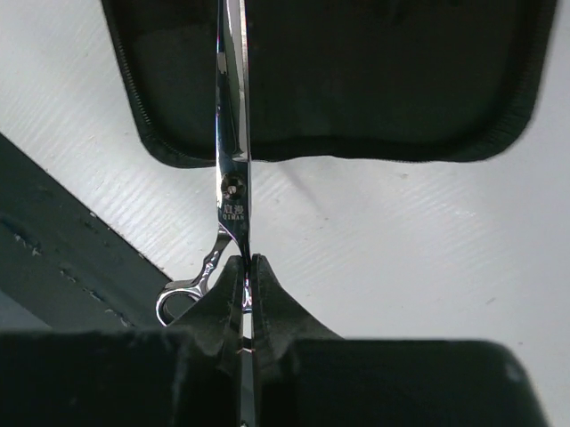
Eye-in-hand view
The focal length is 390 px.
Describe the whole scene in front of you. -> My dark gripper fingers are at the bottom of the view, closed around or right over a shiny pair of metal scissors near their handles. The scissors' blades extend up over a black case with a zip along its edge, which rests on a white, slightly marked surface. A dark green or black band runs along the lower left, beyond the white surface.
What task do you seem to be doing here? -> I seem to be handling a pair of metal scissors with my gripper, perhaps moving them into or out of a black case.
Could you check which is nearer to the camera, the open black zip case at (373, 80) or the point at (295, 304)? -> point at (295, 304)
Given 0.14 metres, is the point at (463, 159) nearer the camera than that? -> no
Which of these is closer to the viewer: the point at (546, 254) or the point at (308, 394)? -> point at (308, 394)
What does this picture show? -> It shows a pair of silver scissors at my dark gripper's fingertips, with the blades reaching over a black zip case on a white surface.
